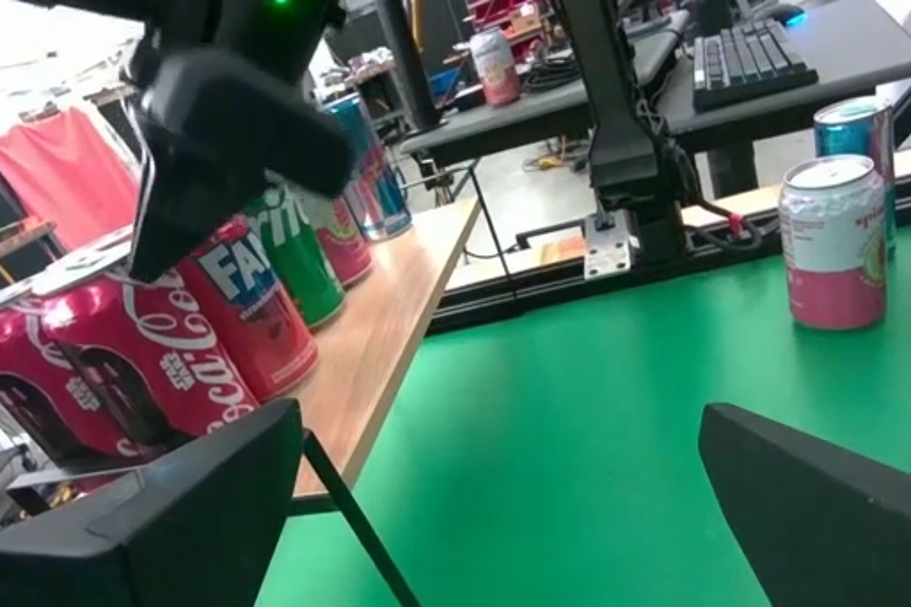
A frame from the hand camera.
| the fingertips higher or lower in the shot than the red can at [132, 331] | lower |
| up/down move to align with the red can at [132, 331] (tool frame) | 3.8 cm down |
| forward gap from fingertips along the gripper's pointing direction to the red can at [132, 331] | 15.1 cm |
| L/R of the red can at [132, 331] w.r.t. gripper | left |
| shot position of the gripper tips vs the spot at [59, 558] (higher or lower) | higher |
